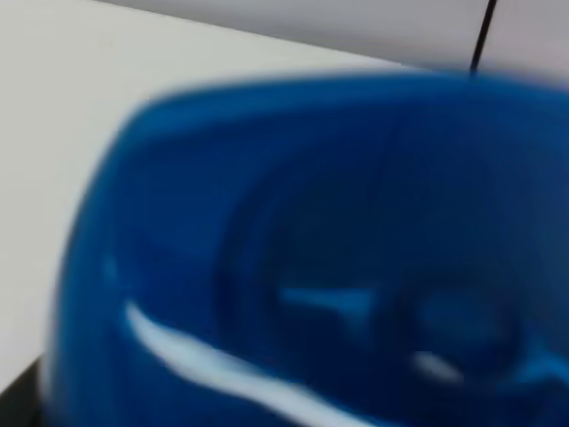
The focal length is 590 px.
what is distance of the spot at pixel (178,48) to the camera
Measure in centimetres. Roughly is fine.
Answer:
31 cm.
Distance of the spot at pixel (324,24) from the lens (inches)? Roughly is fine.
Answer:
13 in.
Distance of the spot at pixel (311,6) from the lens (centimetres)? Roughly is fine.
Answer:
32 cm.
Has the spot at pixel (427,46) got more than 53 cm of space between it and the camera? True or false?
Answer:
False.
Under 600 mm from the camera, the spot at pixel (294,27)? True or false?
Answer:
True.
